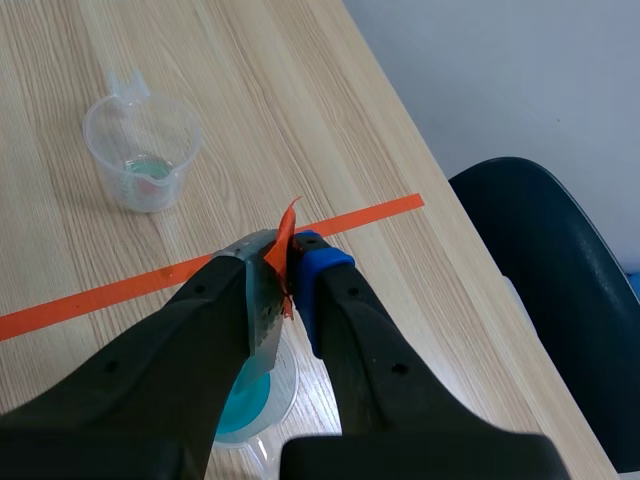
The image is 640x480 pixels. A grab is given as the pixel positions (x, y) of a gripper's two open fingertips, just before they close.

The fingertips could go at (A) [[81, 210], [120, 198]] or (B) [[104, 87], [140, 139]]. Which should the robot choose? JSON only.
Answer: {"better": "B", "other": "finger_hits_object"}

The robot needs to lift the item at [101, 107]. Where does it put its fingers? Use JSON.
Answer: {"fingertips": [[77, 164], [114, 152]]}

